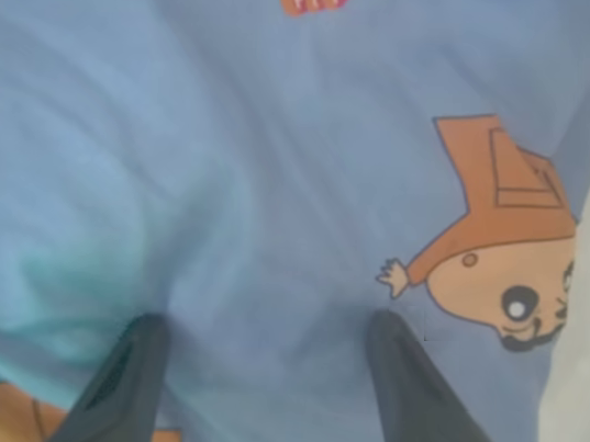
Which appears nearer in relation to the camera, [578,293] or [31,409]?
[31,409]

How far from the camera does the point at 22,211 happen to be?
8.9 centimetres

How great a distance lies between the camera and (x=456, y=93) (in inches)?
3.65

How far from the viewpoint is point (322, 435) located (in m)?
0.102

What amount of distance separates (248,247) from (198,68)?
0.030 m

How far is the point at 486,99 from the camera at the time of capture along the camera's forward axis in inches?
3.67

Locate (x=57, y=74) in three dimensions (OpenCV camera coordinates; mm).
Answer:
(-38, -24, 86)

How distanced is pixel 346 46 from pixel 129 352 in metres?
0.062

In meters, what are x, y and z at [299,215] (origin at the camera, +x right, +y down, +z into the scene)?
(0.001, -0.001, 0.093)

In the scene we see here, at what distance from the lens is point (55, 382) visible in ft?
0.310

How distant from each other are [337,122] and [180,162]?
2.7cm

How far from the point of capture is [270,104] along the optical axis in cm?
9.0

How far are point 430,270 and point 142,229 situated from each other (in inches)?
1.99

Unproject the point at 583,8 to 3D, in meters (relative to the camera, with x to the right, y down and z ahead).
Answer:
(0.049, -0.036, 0.091)

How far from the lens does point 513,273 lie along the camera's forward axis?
0.316ft

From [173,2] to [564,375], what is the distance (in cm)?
13.1

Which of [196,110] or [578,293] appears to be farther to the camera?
[578,293]

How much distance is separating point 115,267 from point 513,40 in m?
0.078

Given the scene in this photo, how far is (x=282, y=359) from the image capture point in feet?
0.318

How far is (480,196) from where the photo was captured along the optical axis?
94 mm
